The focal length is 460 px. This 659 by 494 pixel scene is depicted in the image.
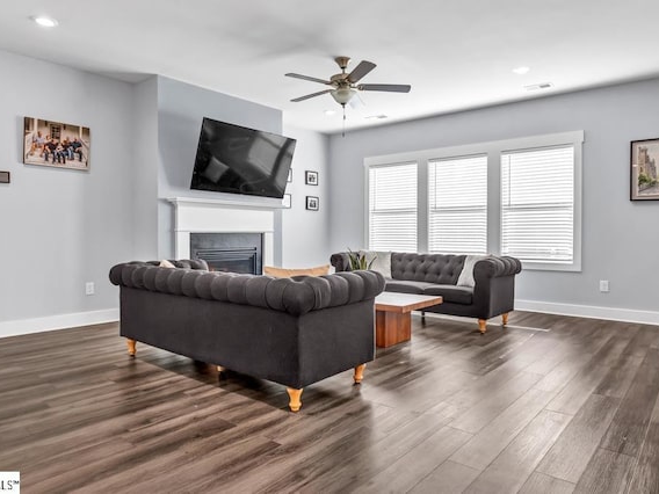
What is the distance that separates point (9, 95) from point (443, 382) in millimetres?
4775

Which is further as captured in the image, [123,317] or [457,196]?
[457,196]

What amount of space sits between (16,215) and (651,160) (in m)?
6.76

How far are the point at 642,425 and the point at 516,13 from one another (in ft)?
9.84

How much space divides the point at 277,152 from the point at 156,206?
71.6 inches

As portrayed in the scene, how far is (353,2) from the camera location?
3.45 metres

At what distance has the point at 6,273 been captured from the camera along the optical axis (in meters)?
4.45

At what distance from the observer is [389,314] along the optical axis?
4.18 meters

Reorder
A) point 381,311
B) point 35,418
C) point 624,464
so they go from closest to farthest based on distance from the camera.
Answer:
1. point 624,464
2. point 35,418
3. point 381,311

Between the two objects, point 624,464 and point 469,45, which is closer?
point 624,464

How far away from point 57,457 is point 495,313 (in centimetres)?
406

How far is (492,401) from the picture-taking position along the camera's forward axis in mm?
2779

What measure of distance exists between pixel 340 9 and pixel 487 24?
4.10 feet

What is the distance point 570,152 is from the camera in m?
5.76

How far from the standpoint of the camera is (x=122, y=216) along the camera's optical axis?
532 cm

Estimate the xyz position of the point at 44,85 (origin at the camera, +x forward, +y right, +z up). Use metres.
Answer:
(4.72, -2.94, 1.67)

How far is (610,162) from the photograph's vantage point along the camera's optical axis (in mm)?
5492

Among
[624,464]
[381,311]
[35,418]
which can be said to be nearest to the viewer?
[624,464]

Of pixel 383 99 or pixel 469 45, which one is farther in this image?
pixel 383 99

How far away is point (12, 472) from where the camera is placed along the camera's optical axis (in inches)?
75.1

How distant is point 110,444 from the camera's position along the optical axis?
7.08ft

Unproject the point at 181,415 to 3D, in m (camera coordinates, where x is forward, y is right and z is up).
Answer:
(2.52, -0.81, -0.93)

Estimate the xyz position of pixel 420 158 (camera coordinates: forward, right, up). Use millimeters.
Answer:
(7037, 1382, 1348)
